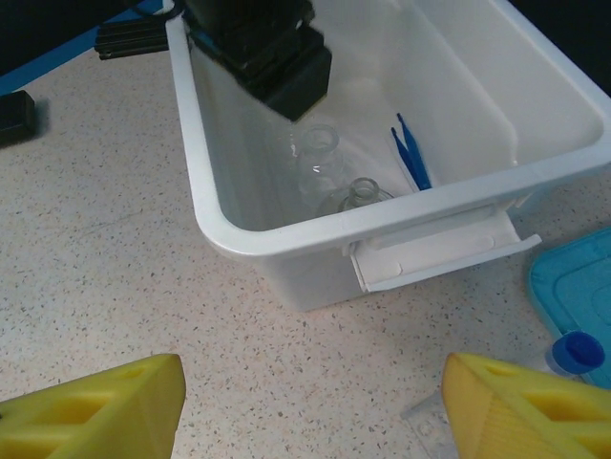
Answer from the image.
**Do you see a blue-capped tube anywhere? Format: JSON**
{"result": true}

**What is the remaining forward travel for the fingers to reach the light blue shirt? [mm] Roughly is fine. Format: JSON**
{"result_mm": null}

